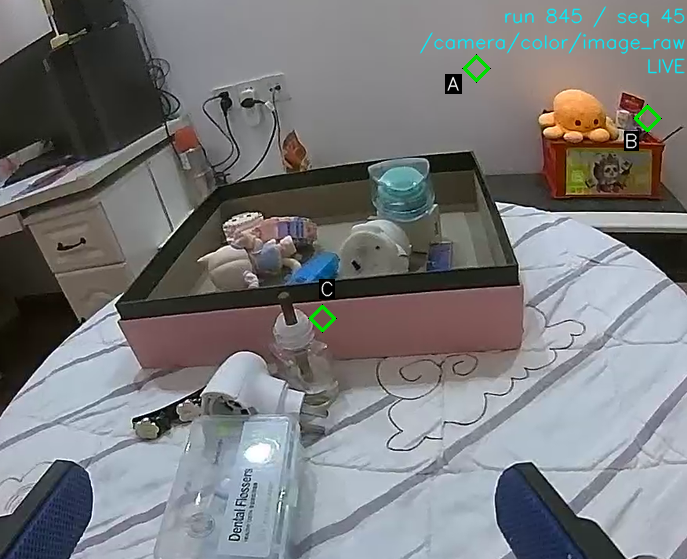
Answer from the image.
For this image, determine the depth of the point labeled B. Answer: It's 1185 millimetres away.
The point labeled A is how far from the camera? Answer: Close to 1251 millimetres.
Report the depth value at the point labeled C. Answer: Depth: 303 millimetres.
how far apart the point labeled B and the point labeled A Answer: About 544 millimetres apart.
